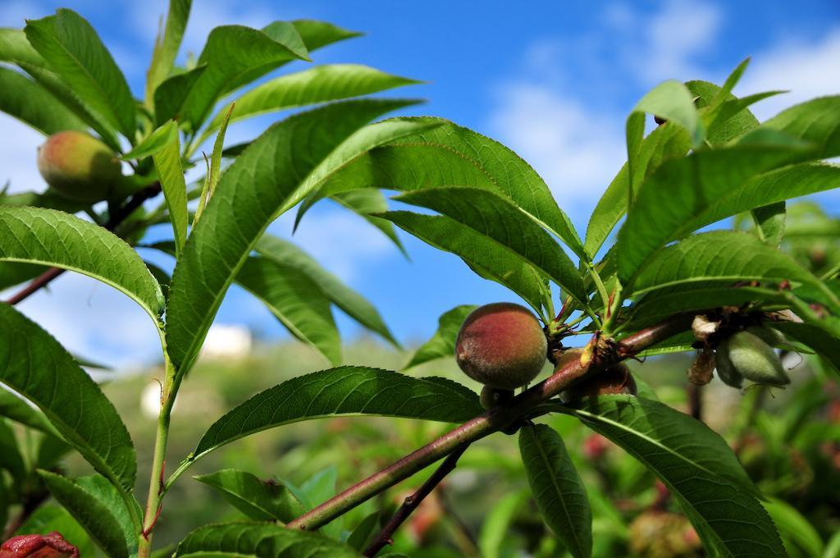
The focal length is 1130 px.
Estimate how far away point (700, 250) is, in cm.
33.3
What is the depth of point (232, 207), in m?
0.329
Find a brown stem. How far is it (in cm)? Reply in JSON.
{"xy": [488, 422], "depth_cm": 36.0}
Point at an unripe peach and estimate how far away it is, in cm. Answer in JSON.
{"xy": [501, 345], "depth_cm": 35.6}
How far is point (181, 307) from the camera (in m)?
0.347
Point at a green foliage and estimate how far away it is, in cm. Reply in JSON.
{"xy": [342, 402], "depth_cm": 36.8}
